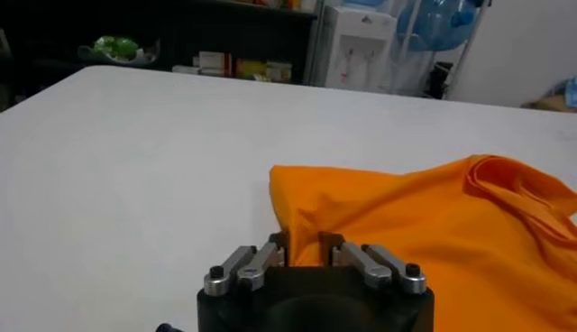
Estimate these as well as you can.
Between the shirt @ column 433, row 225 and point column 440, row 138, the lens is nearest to the shirt @ column 433, row 225.
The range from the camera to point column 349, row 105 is 510 mm.
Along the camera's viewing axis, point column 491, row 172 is 280 mm out.
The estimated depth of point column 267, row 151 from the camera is 344 mm.
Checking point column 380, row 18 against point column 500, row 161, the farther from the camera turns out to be point column 380, row 18.
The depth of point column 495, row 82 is 2020 mm.
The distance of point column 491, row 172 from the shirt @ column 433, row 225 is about 92 mm.
